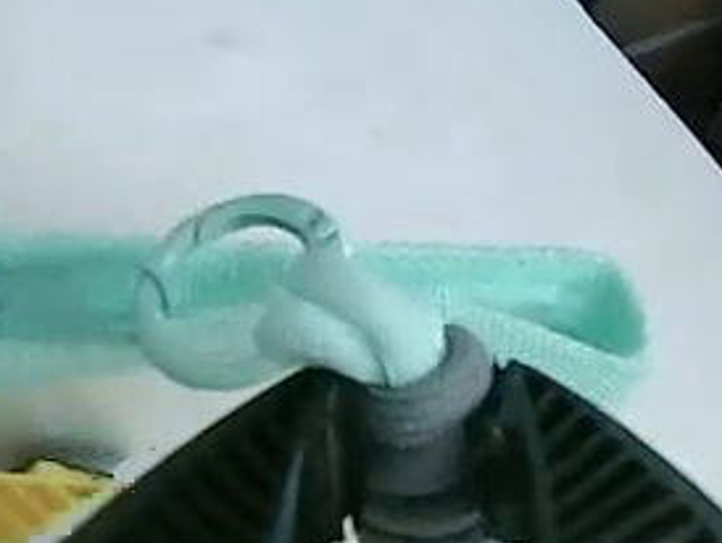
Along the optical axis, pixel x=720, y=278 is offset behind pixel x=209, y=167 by 3 inches.
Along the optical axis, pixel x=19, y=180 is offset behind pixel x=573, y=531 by 12 inches.
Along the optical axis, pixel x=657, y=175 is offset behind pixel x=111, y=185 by 5 inches.
